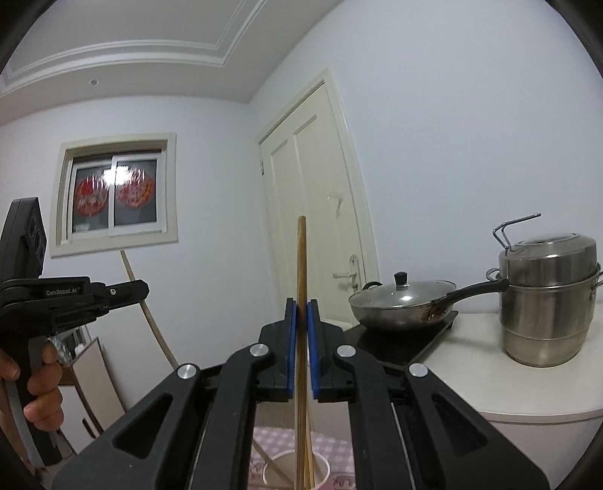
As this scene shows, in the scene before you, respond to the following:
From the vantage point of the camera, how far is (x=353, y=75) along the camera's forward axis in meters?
0.919

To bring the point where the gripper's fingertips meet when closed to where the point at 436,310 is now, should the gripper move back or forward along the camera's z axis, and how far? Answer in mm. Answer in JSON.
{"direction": "forward", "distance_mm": 328}

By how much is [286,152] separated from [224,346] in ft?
4.669

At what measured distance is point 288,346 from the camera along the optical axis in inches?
3.42

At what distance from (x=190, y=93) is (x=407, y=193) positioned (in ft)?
6.208

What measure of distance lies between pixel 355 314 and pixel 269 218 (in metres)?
1.227

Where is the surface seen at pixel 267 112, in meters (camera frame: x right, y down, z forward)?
(-0.260, -1.067, 1.624)

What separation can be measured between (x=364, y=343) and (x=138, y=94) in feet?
7.485

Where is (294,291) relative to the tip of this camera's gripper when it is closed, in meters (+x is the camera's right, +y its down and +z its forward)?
(-0.036, 0.264, 1.409)

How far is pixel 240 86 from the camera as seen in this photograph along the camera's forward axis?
5.335 ft

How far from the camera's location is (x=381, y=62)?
2.533 ft

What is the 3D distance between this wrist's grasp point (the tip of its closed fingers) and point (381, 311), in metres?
0.444

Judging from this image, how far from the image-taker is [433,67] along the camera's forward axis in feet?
1.934

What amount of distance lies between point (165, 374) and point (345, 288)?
1.343 meters

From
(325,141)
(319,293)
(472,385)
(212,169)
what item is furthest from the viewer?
(212,169)

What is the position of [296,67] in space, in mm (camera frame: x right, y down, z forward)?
(-26, -1239, 1270)

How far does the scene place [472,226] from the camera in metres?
0.616

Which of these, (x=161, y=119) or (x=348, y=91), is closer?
(x=348, y=91)

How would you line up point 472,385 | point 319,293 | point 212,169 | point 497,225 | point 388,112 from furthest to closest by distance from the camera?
point 212,169 → point 319,293 → point 388,112 → point 497,225 → point 472,385

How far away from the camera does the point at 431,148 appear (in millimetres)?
700

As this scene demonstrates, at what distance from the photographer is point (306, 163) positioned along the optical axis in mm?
1301

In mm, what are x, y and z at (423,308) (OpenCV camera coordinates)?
(280, 139, 460)

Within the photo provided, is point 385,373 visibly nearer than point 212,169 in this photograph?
Yes

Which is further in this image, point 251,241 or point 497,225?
point 251,241

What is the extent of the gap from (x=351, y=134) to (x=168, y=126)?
141.7 cm

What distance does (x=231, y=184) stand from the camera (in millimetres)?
1696

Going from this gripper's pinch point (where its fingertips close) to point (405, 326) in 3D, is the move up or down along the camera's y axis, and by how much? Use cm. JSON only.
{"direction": "down", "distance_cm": 15.3}
